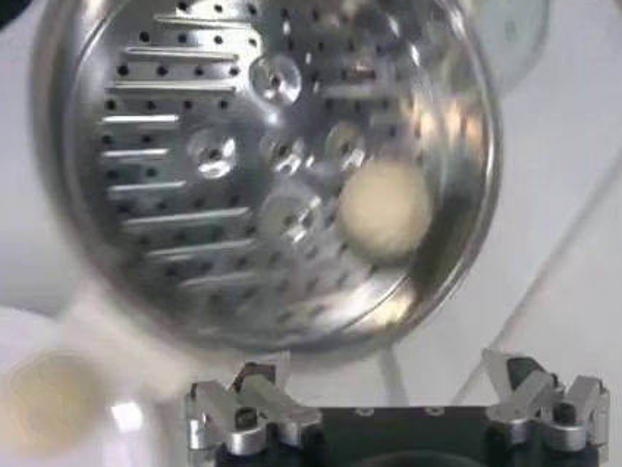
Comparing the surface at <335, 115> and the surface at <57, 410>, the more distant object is the surface at <57, 410>.
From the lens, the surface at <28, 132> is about 458mm away.
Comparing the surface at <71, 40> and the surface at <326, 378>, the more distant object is the surface at <326, 378>.
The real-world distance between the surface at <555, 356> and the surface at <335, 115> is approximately 373mm.
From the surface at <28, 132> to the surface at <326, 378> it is 369mm.
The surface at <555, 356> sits 516mm from the camera.
